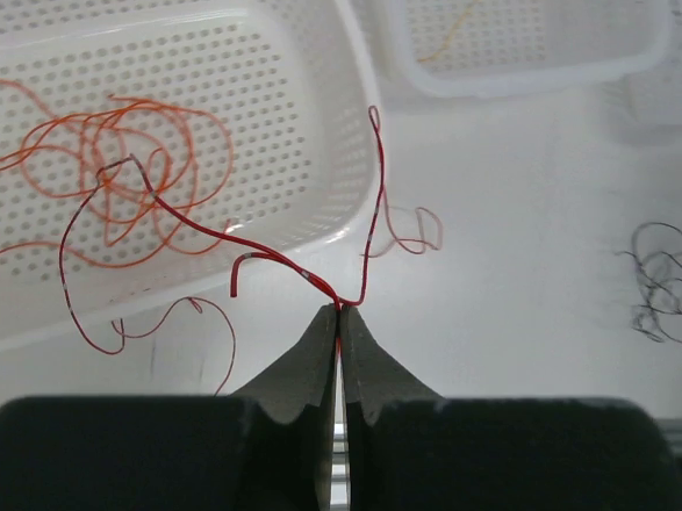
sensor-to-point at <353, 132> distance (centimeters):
37.3
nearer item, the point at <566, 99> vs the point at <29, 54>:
point at <29, 54>
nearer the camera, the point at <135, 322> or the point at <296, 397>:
point at <296, 397>
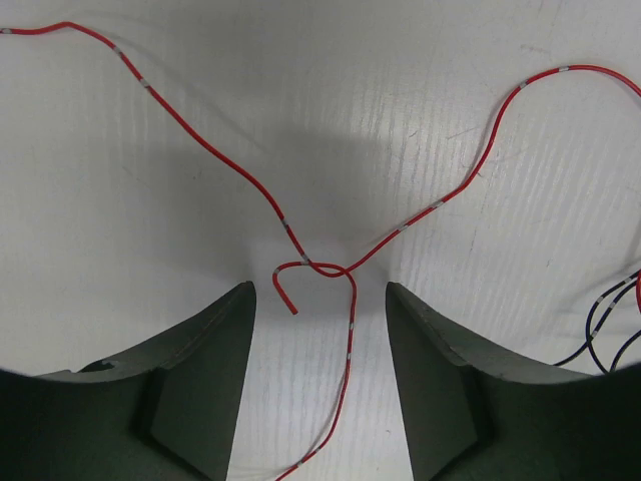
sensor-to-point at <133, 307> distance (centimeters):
15.3
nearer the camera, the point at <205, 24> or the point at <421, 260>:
point at <205, 24>
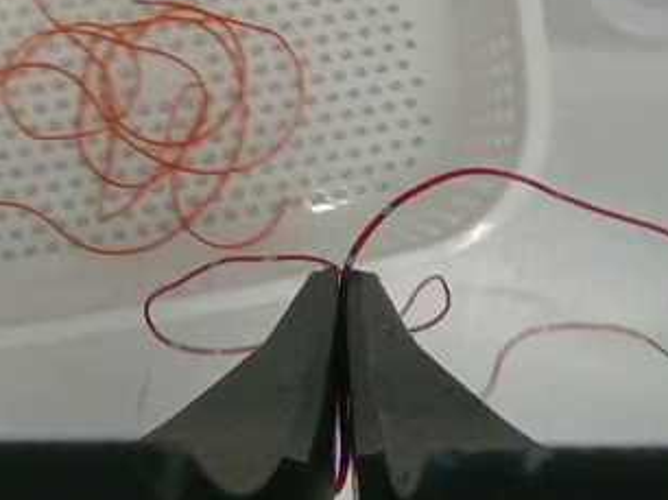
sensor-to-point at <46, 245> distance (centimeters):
46.2
